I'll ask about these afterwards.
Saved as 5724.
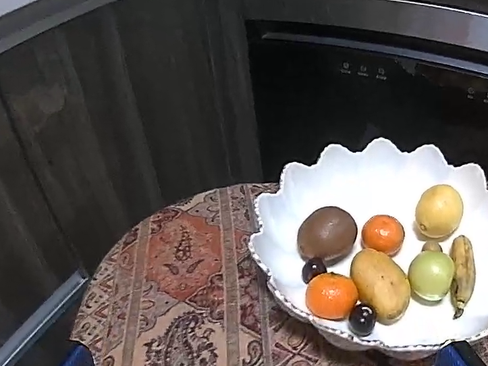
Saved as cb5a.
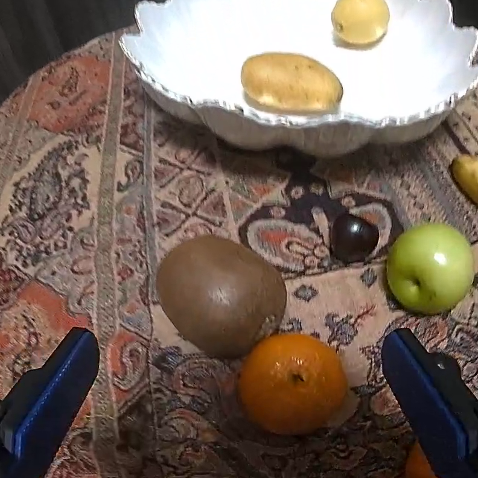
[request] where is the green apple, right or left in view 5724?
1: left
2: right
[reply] 2: right
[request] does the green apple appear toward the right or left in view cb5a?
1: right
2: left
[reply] 1: right
